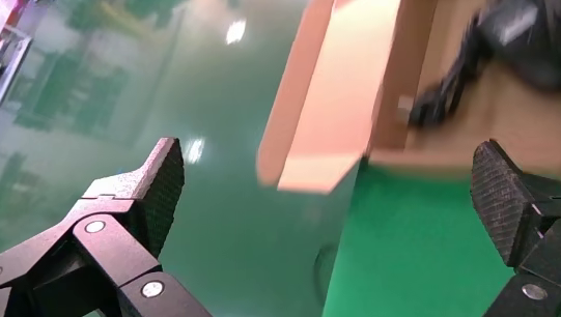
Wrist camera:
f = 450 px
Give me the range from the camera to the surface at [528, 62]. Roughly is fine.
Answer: The surface at [528, 62] sits about 34 centimetres away.
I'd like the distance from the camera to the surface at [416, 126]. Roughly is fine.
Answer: I'd say 40 centimetres.
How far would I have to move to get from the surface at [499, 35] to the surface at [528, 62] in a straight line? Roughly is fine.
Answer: My estimate is 3 centimetres.
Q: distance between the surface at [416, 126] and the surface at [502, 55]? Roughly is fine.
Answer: roughly 9 centimetres
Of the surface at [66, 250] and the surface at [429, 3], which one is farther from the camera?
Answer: The surface at [429, 3] lies farther out.
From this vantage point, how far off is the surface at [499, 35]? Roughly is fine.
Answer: Its depth is about 35 centimetres.
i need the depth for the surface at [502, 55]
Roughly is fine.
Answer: Estimated at 35 centimetres.
